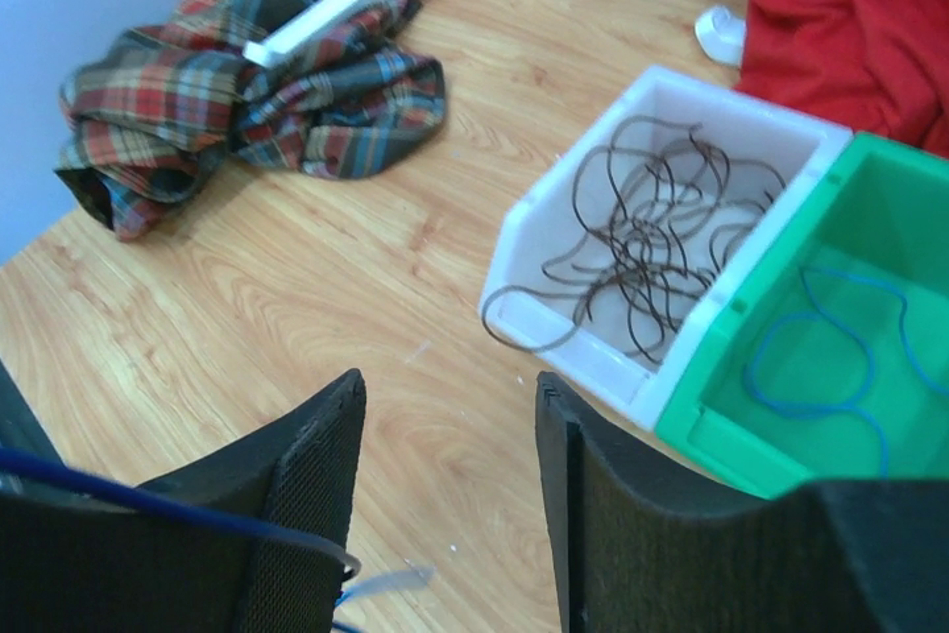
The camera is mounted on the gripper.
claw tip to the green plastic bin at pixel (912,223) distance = 282mm
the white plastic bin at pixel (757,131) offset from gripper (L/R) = Right 164mm
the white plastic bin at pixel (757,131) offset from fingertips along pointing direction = 202mm
